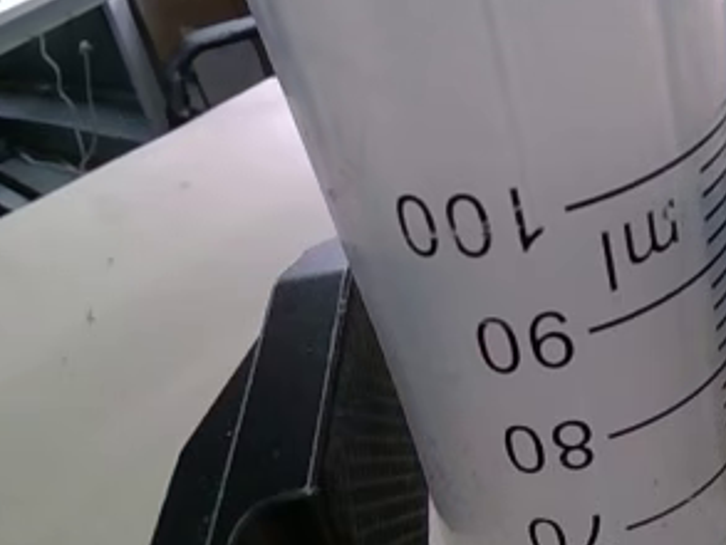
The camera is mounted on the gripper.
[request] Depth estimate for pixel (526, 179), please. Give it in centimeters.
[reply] About 6.4 cm
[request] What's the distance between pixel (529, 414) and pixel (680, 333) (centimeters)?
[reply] About 1.3 cm
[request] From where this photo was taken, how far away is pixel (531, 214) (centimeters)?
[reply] About 6.5 cm
